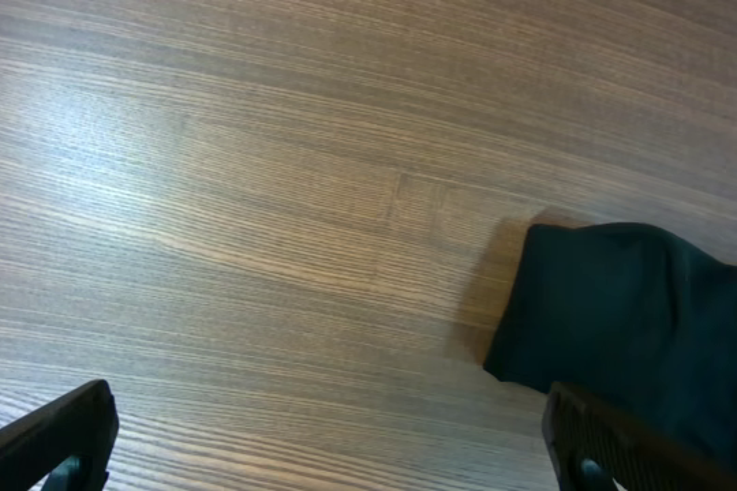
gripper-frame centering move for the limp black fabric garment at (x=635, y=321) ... Right 9.3 inches; down 5.2 inches.
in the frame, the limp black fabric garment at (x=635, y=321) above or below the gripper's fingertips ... Above.
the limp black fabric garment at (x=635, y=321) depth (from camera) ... 13.6 inches.
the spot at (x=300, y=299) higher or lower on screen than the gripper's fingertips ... Higher.
